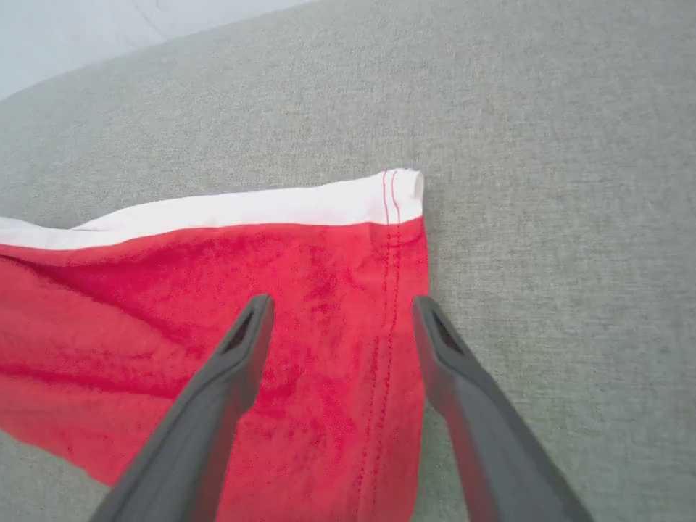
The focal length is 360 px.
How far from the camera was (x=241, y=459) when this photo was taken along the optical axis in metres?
0.13

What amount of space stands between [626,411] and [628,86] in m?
0.16

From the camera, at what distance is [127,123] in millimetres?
282

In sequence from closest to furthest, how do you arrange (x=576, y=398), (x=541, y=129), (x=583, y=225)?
1. (x=576, y=398)
2. (x=583, y=225)
3. (x=541, y=129)

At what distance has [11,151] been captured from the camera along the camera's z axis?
1.094 ft

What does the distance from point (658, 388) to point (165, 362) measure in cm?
19.1

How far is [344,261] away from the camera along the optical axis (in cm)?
15.6

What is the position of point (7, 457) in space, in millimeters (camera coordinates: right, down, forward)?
(-188, 108, 185)

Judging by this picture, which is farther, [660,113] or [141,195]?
[141,195]

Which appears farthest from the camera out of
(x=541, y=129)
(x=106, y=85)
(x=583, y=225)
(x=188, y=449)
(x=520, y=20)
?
(x=106, y=85)

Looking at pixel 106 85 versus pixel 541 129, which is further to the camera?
pixel 106 85

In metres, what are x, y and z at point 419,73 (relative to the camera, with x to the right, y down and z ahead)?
(0.044, -0.115, 0.218)

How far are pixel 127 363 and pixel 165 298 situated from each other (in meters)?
0.03

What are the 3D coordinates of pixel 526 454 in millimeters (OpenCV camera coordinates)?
(31, 34, 62)

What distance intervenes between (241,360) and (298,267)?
3.22 inches

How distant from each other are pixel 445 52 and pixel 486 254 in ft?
0.48

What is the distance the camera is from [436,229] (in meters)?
0.16

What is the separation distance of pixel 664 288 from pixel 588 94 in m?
0.11

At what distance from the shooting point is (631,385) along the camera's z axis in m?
0.12

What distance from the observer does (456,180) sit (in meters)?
0.17

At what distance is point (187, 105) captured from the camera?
26.9 centimetres

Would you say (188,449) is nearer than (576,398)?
Yes

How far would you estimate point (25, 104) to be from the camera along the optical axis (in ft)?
1.33
